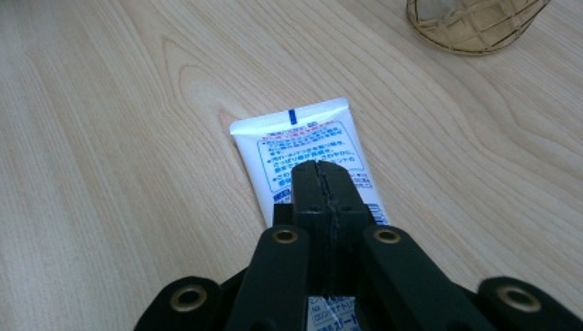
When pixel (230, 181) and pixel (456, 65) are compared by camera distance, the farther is pixel (456, 65).
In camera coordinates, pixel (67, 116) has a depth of 169 mm.
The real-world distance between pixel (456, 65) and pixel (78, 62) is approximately 228 mm.
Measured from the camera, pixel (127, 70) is 184 mm away.
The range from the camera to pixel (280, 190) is 136 mm.
